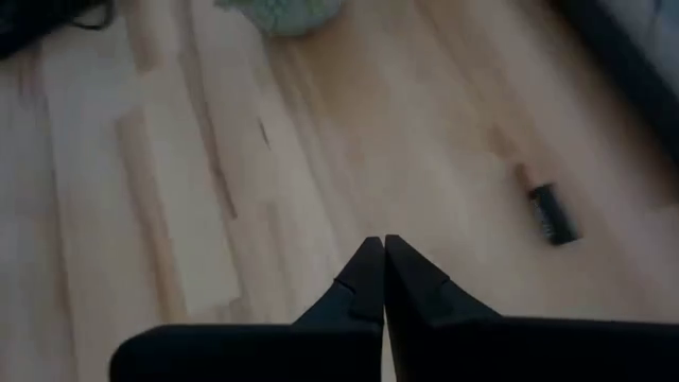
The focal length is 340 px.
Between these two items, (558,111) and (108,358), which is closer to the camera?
(558,111)

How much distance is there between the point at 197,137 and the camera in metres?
0.260

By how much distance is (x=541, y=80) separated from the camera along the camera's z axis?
0.209m

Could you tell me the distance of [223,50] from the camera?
27.4cm

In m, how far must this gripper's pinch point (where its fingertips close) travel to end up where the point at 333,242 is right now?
0.109

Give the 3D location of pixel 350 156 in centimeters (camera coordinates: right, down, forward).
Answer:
(0.5, -2.3, 22.7)

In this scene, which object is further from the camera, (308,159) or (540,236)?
(308,159)

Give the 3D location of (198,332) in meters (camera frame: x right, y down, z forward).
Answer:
(-0.015, 0.015, 0.036)

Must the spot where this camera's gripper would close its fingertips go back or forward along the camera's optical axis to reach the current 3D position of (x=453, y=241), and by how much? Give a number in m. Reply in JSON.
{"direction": "forward", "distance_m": 0.090}

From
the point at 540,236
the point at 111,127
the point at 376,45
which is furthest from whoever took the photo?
the point at 111,127

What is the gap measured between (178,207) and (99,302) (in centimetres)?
9.0

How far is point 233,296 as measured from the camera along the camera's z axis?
0.224m

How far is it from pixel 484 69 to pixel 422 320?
0.202 metres

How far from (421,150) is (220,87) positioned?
16.2 cm

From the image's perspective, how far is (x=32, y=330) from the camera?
25.6cm

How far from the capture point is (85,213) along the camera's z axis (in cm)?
27.0

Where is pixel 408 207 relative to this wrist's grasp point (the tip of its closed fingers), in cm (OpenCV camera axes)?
(3.0, -0.9, 10.1)

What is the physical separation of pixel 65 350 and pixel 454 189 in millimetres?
292

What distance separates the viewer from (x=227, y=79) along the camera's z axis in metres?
0.266

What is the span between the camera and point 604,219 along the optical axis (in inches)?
7.23

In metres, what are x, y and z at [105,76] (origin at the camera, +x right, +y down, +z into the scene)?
(-0.207, -0.101, 0.299)

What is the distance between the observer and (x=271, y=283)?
8.67 inches

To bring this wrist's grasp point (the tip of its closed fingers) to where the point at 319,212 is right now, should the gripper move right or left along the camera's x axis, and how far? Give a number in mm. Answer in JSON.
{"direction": "left", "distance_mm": 25}

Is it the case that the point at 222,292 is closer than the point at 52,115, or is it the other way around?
the point at 222,292

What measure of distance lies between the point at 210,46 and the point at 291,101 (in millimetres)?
93

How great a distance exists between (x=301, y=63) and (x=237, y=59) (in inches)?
2.17

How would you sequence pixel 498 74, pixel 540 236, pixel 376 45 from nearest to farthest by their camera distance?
pixel 540 236
pixel 498 74
pixel 376 45
